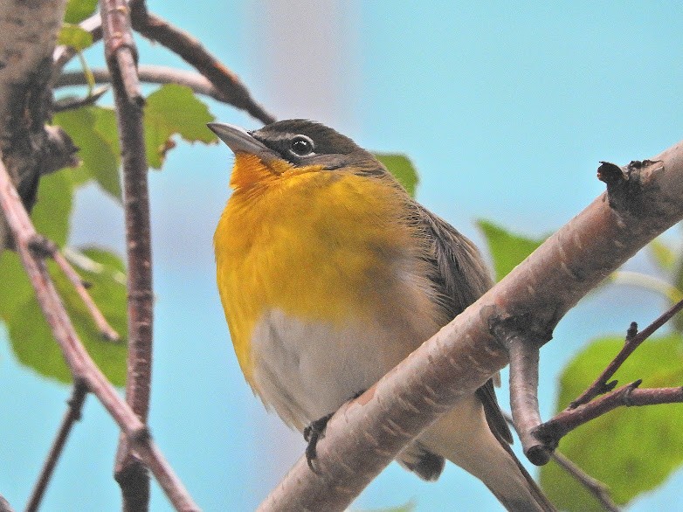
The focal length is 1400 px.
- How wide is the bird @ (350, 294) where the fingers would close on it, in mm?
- 69 mm
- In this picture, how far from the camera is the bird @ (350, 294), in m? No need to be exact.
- 0.36 m
